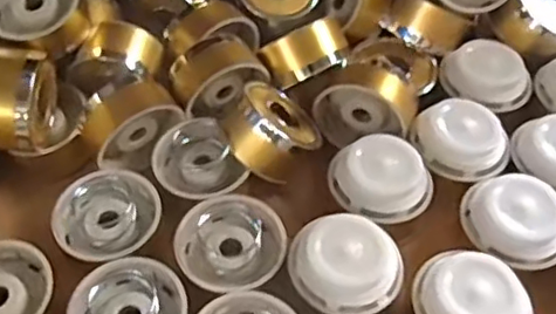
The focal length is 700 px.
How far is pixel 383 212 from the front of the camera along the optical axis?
1.463 ft

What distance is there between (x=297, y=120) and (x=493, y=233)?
146 millimetres

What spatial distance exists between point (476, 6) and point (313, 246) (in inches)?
9.36

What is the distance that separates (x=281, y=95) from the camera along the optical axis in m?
0.490

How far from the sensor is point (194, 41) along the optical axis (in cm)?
50.3

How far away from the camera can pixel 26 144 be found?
1.450ft

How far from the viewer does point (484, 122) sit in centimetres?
47.8

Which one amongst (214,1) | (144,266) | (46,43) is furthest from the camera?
(214,1)

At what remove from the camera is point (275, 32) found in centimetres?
55.3

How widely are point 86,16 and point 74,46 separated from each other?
0.023 metres

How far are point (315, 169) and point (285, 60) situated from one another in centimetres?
8.2

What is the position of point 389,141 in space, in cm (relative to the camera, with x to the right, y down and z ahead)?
(7.3, -1.1, 46.4)

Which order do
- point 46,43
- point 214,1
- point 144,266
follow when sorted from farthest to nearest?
point 214,1 > point 46,43 > point 144,266

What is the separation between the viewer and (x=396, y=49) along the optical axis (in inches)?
21.45

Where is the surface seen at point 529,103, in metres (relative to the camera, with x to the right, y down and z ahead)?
(0.184, -0.039, 0.517)

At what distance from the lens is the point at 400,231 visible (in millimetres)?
449

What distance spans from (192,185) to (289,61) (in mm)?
116

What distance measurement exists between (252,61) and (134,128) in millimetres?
96

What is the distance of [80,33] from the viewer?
48.2cm

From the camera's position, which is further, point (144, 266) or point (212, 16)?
point (212, 16)

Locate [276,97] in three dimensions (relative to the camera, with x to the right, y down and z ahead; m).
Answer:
(-0.001, -0.042, 0.488)
